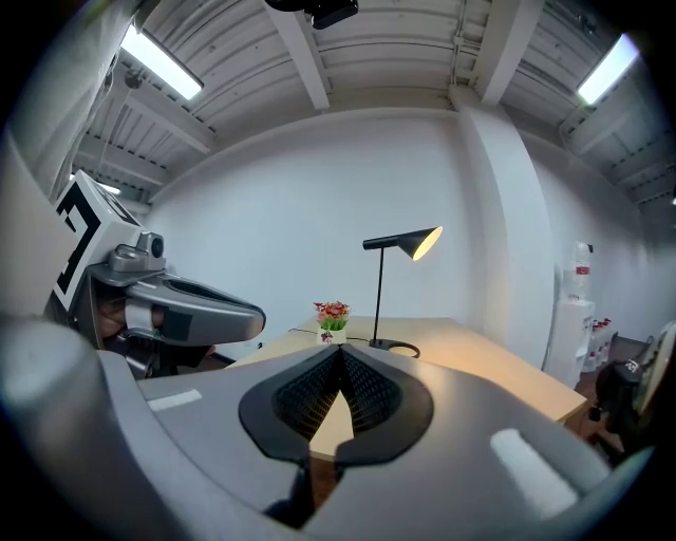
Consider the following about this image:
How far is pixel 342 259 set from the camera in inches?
46.74

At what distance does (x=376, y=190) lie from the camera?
3.835ft

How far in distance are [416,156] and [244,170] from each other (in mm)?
1780

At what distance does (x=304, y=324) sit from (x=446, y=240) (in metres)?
1.130

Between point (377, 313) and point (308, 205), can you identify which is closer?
point (377, 313)

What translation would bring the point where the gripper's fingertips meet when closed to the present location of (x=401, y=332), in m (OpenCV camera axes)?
(0.331, 0.292, 0.654)

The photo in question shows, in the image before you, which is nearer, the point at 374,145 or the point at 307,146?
the point at 374,145

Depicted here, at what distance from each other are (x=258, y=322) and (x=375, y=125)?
1824 millimetres

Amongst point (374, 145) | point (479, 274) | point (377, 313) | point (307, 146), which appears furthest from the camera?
point (307, 146)

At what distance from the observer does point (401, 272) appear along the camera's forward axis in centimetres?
108.4

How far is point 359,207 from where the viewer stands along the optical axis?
1.188 metres

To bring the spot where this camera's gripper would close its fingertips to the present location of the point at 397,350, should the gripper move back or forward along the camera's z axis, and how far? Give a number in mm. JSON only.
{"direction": "forward", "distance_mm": 445}

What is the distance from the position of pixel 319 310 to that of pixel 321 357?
1.982 ft

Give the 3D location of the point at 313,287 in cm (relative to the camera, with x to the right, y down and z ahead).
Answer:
(-20.7, 17.1, 122.2)

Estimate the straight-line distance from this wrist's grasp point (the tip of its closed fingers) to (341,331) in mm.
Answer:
546

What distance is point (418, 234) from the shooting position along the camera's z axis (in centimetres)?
49.2

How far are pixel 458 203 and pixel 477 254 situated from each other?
41.7cm

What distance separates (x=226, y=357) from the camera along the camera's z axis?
4.173 feet

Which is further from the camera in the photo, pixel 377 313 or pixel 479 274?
pixel 479 274

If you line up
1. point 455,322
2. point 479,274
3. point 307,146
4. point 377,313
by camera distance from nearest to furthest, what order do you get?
point 377,313 < point 455,322 < point 479,274 < point 307,146

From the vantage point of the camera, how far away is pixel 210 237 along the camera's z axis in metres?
1.539

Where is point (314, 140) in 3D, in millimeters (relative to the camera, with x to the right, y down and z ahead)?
(-252, -1253, 1326)

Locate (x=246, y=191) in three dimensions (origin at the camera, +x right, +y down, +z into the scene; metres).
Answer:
(-0.982, -0.785, 1.450)

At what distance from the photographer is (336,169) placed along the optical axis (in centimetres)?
125.3

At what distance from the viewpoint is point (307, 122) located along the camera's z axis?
1.325 m

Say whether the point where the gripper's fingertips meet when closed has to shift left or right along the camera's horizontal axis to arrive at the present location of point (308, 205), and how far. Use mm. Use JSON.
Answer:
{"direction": "left", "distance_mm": 252}

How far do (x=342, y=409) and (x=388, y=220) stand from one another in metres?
1.135
